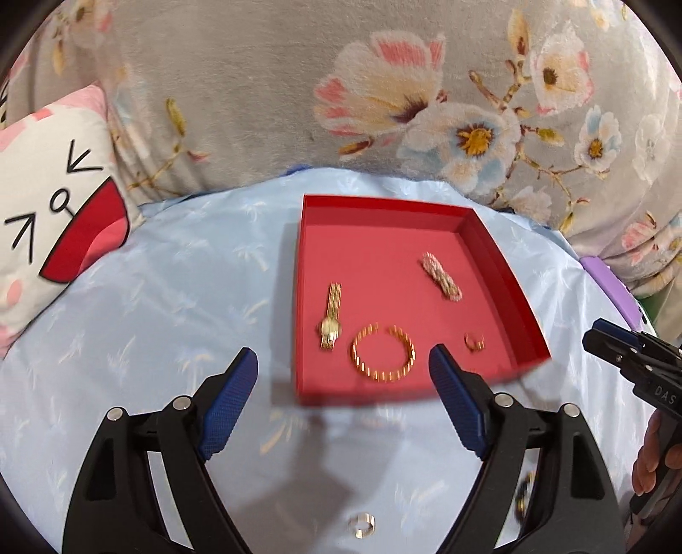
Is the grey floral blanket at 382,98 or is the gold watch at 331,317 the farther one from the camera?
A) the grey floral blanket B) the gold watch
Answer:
A
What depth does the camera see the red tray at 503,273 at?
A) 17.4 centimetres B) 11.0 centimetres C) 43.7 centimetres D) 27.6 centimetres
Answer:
D
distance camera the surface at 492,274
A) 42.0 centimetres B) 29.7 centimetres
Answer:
B
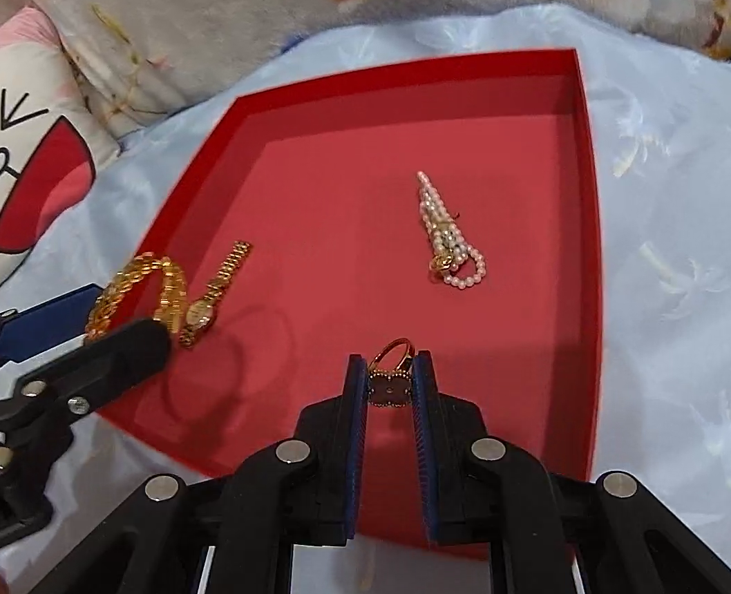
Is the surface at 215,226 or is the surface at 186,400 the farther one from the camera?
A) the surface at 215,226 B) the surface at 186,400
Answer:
A
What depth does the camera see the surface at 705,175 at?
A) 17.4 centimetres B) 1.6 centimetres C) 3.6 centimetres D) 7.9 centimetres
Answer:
A
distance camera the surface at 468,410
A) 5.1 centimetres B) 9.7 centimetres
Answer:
B
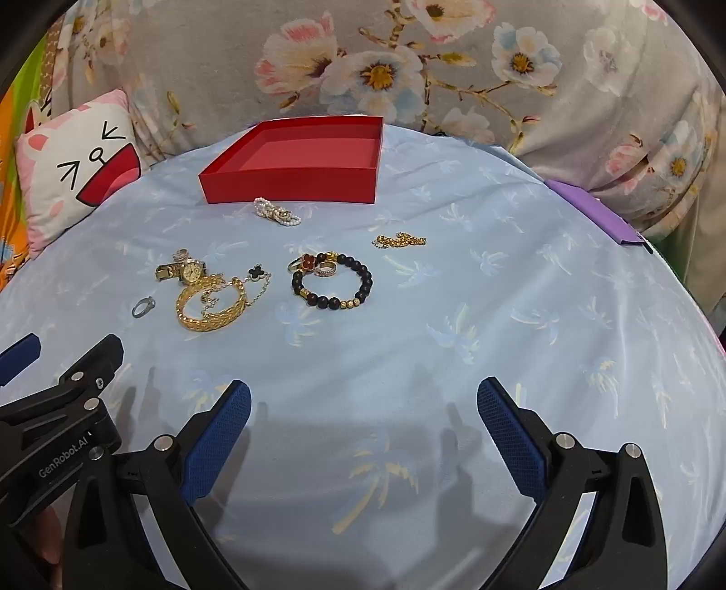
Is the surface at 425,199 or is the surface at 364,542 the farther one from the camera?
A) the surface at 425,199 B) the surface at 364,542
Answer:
A
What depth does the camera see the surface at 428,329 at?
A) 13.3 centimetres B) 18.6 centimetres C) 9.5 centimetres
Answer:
B
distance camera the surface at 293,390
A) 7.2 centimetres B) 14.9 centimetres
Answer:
B
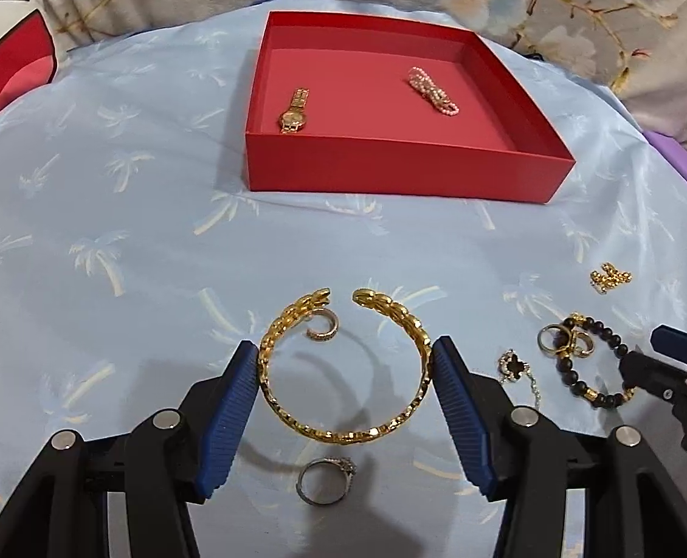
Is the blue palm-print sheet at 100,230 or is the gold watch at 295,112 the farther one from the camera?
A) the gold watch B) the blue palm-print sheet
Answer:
A
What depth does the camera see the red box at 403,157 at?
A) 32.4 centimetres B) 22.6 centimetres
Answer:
B
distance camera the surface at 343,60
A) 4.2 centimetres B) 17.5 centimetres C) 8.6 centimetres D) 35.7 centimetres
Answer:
D
